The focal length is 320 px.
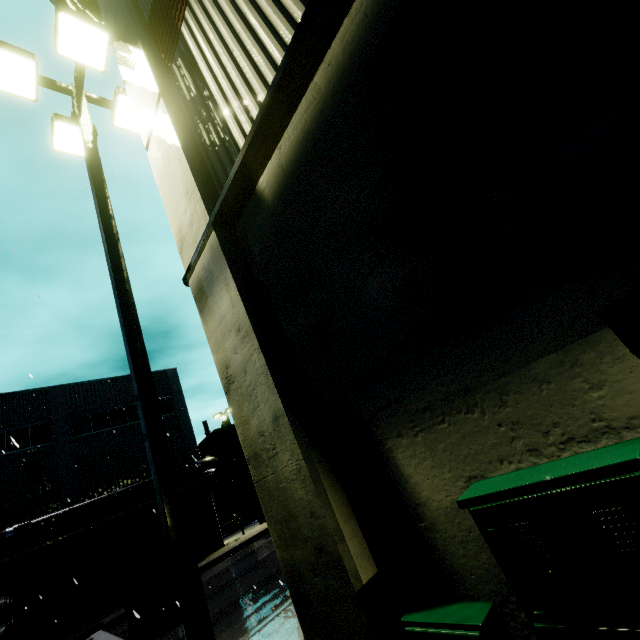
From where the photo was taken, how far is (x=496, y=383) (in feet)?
5.43

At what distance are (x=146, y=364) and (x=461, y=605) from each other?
3620mm

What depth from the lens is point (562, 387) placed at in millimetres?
1455

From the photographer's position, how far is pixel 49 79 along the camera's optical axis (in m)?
5.57

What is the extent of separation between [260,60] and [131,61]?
3779 mm

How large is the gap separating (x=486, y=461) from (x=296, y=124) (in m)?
2.80

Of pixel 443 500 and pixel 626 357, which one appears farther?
pixel 443 500

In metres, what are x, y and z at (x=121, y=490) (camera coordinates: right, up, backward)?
(-13.20, -11.34, -21.28)

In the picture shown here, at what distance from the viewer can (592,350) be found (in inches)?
54.1

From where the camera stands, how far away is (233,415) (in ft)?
10.8

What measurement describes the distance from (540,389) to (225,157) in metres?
3.64

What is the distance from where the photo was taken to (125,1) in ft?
17.5

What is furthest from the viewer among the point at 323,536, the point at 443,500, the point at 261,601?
the point at 261,601

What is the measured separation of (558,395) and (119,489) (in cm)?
2692

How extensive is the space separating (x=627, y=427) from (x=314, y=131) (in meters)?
2.63

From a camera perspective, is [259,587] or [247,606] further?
[259,587]

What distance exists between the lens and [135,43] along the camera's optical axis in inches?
197

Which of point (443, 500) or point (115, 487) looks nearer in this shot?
point (443, 500)

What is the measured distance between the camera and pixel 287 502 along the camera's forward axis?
269cm

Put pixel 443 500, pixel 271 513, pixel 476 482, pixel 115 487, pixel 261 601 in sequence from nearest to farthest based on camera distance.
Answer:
pixel 476 482
pixel 443 500
pixel 271 513
pixel 261 601
pixel 115 487

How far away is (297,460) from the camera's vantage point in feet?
8.39

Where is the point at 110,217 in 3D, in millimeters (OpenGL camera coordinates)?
(-3041, 1488, -4645)

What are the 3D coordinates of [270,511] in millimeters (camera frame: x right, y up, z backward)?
(-446, -1725, -2883)
